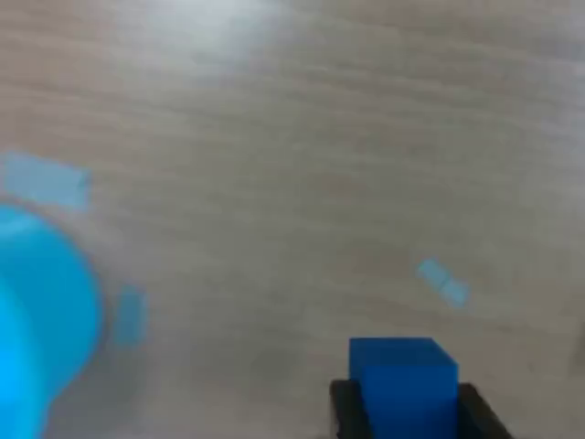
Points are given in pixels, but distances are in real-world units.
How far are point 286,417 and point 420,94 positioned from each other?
14.0 cm

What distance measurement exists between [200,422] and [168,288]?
5.9 cm

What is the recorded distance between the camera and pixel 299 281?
8.76 inches

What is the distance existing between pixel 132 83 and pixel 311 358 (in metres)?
0.128

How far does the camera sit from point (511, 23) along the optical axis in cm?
20.3

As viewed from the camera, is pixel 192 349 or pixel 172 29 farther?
pixel 192 349

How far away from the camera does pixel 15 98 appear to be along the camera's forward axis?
0.212m

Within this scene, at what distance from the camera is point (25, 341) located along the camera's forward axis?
0.152m

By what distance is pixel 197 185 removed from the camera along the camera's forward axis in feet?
0.710

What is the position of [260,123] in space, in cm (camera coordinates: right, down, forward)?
(-1.2, -3.7, 21.2)

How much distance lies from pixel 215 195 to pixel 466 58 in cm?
10.6

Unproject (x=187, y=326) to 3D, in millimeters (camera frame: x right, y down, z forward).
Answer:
(-42, 43, 227)

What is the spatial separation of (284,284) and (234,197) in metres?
0.040

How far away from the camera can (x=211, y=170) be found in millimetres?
215

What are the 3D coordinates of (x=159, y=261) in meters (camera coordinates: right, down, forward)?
(-0.053, 0.016, 0.222)

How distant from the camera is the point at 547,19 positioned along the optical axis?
0.203 m

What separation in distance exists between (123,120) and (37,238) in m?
0.053

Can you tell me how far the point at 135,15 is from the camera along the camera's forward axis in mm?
206

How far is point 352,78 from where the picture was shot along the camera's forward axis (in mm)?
208

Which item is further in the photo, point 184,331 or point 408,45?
point 184,331
